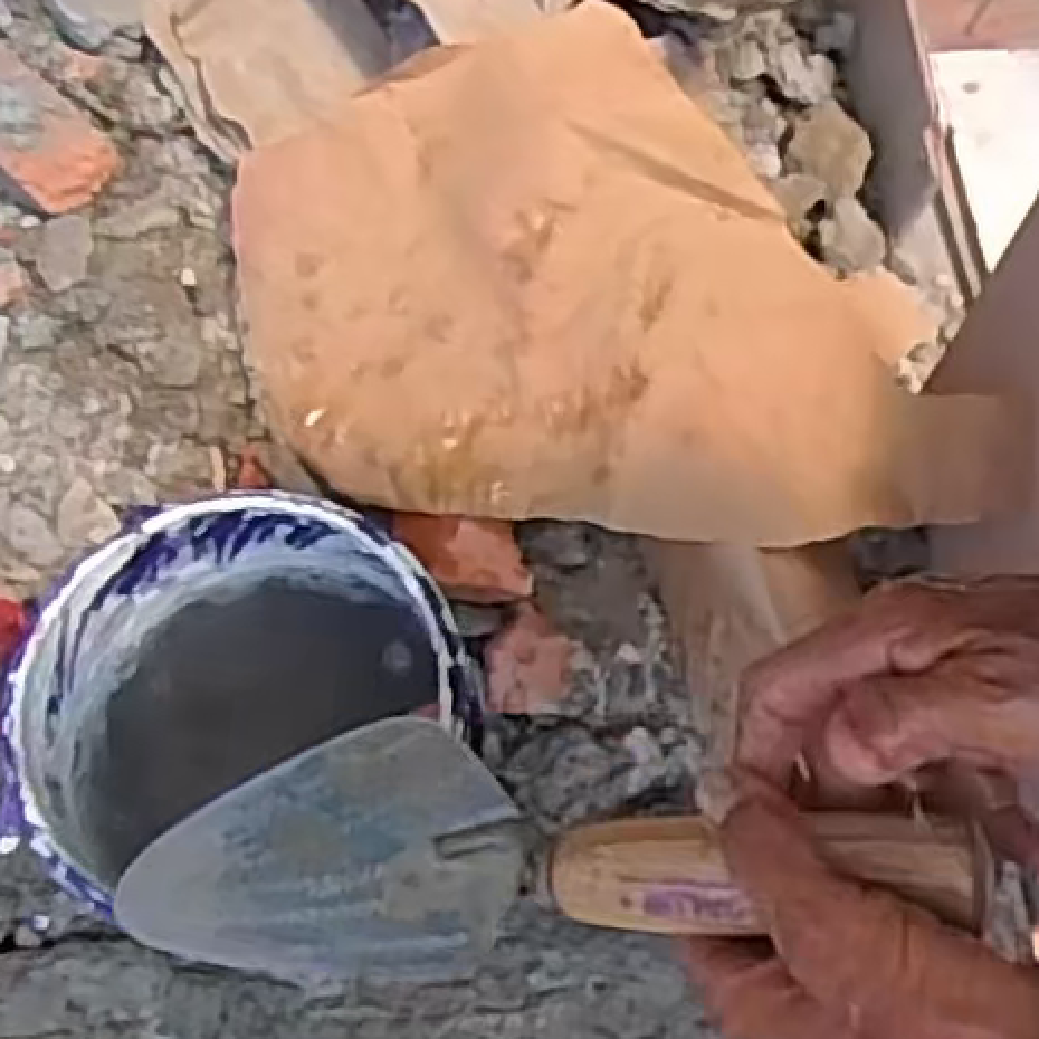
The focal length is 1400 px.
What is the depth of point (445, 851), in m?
0.403
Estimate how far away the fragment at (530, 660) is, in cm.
76.7
